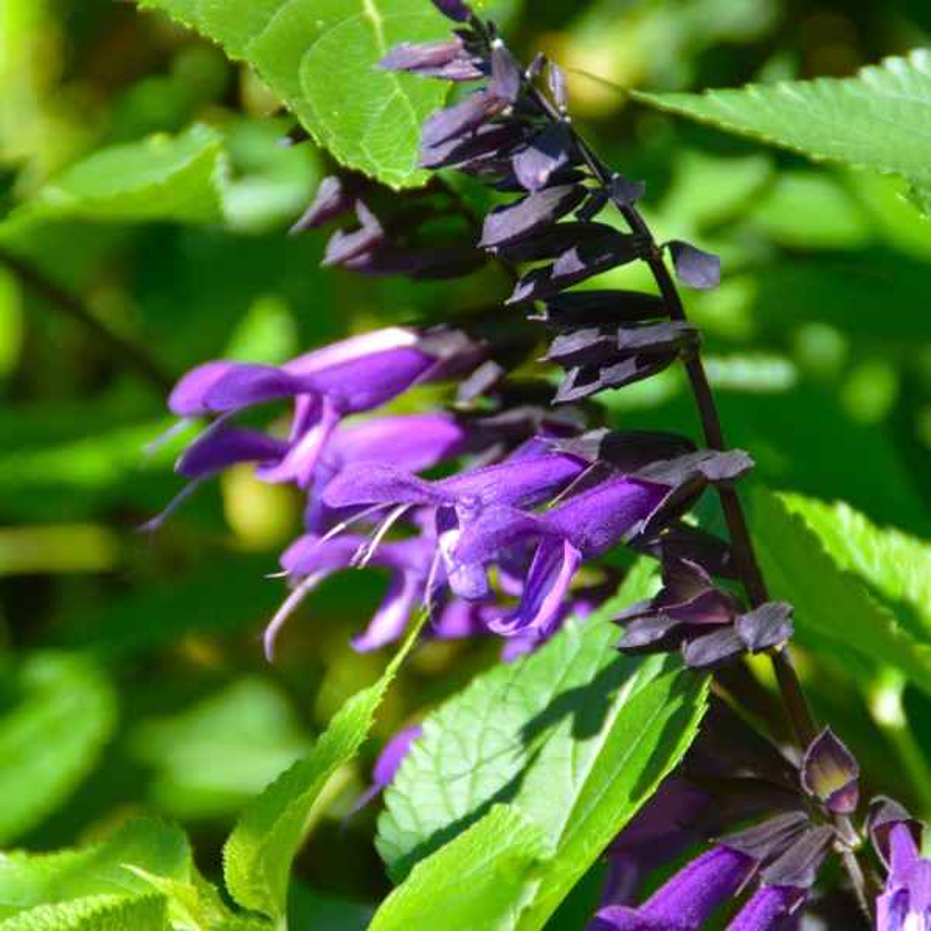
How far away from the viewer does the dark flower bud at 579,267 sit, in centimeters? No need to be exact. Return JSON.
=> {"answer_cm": 22}
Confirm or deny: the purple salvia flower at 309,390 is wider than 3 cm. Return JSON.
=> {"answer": false}
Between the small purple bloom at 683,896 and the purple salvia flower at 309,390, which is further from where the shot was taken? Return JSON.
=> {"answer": "purple salvia flower"}
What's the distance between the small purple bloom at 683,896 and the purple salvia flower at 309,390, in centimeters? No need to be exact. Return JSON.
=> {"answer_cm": 8}
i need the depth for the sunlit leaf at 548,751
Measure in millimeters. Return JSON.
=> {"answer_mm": 241}
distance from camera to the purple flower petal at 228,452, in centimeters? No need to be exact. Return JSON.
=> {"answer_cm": 27}
